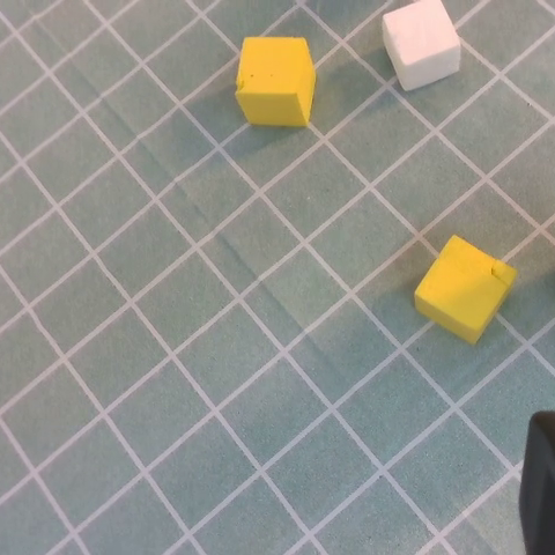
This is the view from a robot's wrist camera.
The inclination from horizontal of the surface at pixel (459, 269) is 1°.
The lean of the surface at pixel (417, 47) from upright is 88°.
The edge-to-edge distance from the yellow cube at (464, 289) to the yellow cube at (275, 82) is 11 cm.
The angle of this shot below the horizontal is 69°.
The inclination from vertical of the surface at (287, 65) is 89°.
